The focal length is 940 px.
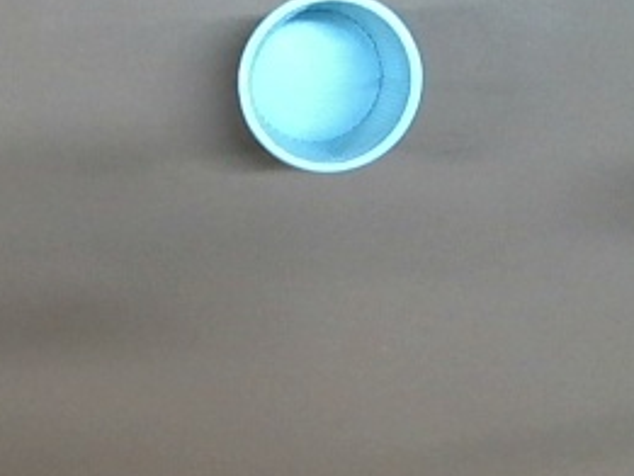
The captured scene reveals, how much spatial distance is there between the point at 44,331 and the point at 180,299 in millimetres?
91

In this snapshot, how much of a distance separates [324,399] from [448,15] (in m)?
0.248

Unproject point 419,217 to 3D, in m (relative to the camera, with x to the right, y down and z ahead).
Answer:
(0.059, -0.012, 0.594)

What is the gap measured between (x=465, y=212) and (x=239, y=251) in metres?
0.139

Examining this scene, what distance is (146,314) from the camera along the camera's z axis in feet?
1.941

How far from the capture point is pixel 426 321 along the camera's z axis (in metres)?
0.609

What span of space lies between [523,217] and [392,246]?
80mm

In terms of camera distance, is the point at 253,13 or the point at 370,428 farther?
the point at 370,428

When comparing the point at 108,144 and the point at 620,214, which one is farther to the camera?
the point at 620,214

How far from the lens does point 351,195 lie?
1.926 ft

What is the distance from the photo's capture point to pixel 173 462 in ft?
2.021

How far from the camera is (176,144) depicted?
57.0 centimetres

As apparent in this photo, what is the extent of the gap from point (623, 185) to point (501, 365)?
5.15 inches

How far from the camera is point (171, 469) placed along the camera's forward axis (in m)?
0.617

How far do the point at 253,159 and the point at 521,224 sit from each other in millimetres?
167

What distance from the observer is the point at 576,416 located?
632mm

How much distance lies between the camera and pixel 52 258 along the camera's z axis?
57.8 centimetres

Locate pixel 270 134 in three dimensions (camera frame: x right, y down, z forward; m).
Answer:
(-0.026, -0.055, 0.507)

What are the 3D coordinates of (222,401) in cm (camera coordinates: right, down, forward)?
(-6.2, 10.7, 60.9)

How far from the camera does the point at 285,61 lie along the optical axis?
0.562 meters
